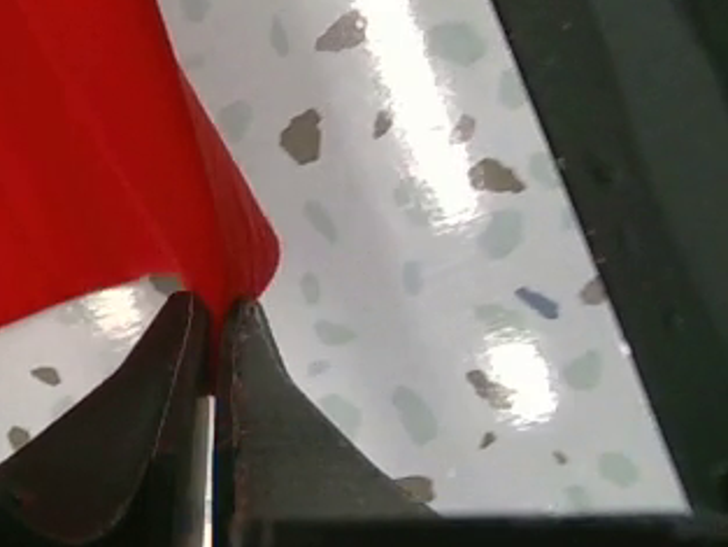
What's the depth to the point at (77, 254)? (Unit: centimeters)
29.9 centimeters.
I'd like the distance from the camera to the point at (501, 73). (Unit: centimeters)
32.7 centimeters.
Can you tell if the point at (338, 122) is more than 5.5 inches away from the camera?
Yes.
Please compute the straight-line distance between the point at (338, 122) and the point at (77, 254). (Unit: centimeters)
10.2 centimeters.
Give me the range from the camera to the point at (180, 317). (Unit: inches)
5.1 inches.
